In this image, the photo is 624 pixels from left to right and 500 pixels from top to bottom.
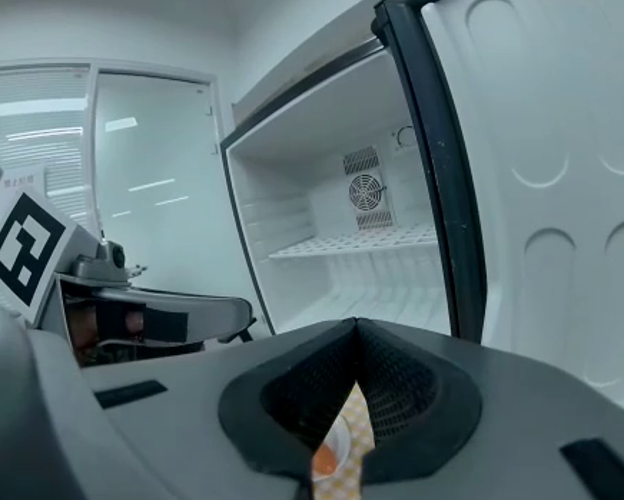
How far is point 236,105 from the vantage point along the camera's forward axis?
166.4 cm

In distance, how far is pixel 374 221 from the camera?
0.47 m

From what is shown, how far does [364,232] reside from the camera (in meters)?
0.49

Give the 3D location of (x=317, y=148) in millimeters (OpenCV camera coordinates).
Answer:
(6, -242, 488)

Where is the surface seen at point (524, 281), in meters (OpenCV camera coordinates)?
(0.152, 0.030, 0.113)

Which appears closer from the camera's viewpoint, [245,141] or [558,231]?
[558,231]

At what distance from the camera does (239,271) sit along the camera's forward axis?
1791mm

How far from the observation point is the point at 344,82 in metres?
0.23

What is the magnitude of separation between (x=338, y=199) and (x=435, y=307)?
0.33 m

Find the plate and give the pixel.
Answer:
(342,443)

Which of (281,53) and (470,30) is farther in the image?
(281,53)

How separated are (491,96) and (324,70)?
21.6cm

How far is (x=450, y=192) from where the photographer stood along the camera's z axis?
0.454ft

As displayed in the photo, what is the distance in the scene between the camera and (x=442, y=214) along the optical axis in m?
0.16

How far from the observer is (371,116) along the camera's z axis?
1.128 ft

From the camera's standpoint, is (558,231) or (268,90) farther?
(268,90)

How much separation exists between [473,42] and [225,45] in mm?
2399

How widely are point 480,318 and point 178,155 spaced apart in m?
1.87
